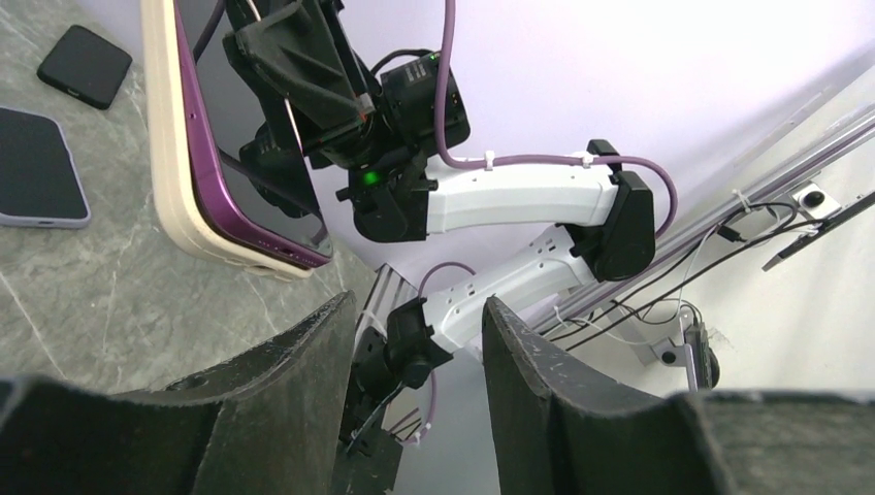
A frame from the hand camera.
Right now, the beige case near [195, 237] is 6.9 cm from the gripper tips.
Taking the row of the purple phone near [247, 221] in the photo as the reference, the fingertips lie below it.
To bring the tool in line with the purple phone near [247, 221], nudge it left.
